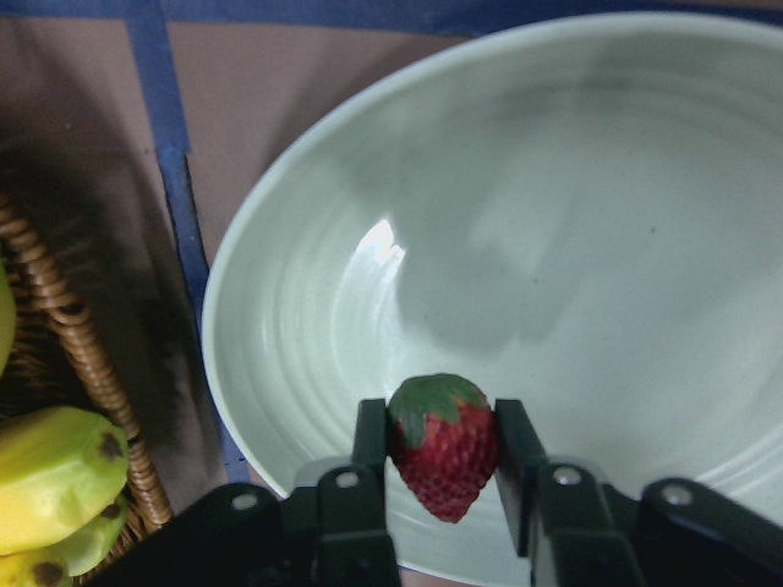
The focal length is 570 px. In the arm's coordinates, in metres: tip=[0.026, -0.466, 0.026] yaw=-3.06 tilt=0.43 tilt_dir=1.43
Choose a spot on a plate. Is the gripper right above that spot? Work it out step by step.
Plate: at (540, 217)
Where the gripper would land: (442, 430)
Gap right in the image: about 0.022 m
Gap up in the image: about 0.056 m
Image right, in the arm's axes = (cos(yaw), sin(yaw)) = (cos(-3.06), sin(-3.06)) = (-0.997, -0.082)
Image up, in the arm's axes = (-sin(yaw), cos(yaw)) = (0.082, -0.997)
Move = gap right * image right + gap up * image up = 0.022 * (-0.997, -0.082) + 0.056 * (0.082, -0.997) = (-0.017, -0.058) m
Goal = tip + move = (0.026, -0.466) + (-0.017, -0.058) = (0.009, -0.524) m
Length of the move = sqrt((-0.017)^2 + (-0.058)^2) = 0.060 m
Lined up (within 0.02 m)? 0.060 >= 0.02, so no
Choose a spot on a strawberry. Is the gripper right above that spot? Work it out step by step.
Strawberry: at (444, 446)
Where the gripper would land: (442, 430)
Gap right in the image: about 0.001 m
Gap up in the image: about 0.016 m (as if seen from straight overhead; perspective puts the point's pixel below the landing spot)
Image right, in the arm's axes = (cos(yaw), sin(yaw)) = (cos(-3.06), sin(-3.06)) = (-0.997, -0.082)
Image up, in the arm's axes = (-sin(yaw), cos(yaw)) = (0.082, -0.997)
Move = gap right * image right + gap up * image up = 0.001 * (-0.997, -0.082) + 0.016 * (0.082, -0.997) = (0.000, -0.016) m
Goal = tip + move = (0.026, -0.466) + (0.000, -0.016) = (0.026, -0.482) m
Length of the move = sqrt(0.000^2 + (-0.016)^2) = 0.016 m
Lined up (within 0.02 m)? 0.016 < 0.02, so yes
